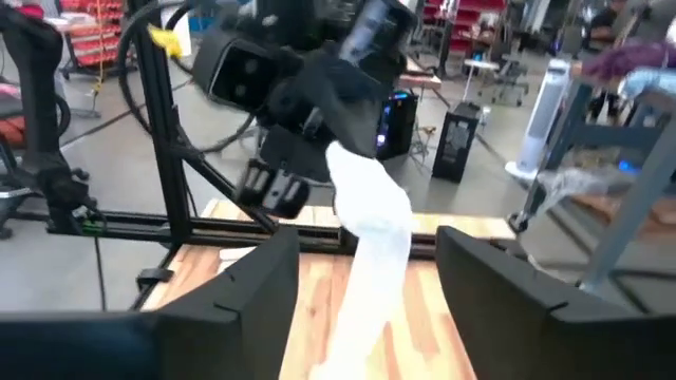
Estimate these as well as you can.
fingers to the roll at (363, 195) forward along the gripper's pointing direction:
5.9 cm
